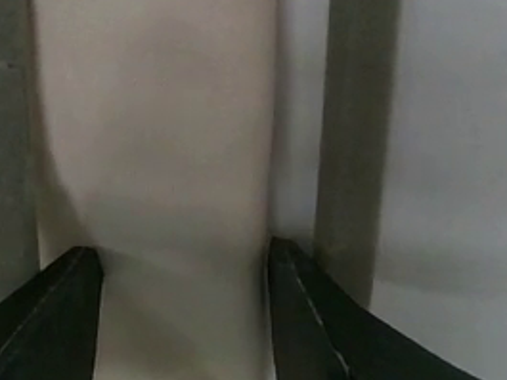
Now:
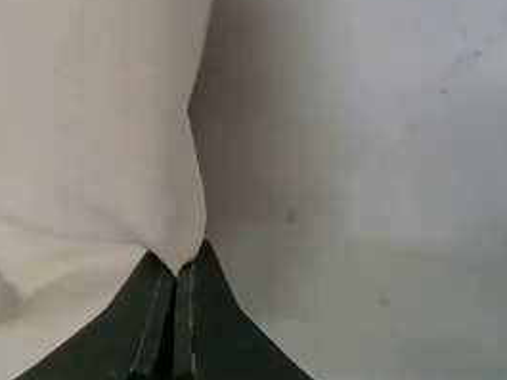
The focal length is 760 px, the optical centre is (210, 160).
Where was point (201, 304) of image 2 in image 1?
on the gripper
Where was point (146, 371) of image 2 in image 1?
on the gripper
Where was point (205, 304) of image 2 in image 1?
on the gripper
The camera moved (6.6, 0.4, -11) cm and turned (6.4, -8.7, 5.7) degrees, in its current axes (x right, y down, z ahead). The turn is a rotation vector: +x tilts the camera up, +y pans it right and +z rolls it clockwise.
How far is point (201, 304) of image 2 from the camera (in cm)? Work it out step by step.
Match in image 1: it moves with the camera, so can't triangulate
Depth by eye ≈ 10.8 cm
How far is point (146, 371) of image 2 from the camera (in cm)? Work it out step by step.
Match in image 1: it moves with the camera, so can't triangulate
Depth by eye ≈ 8.4 cm
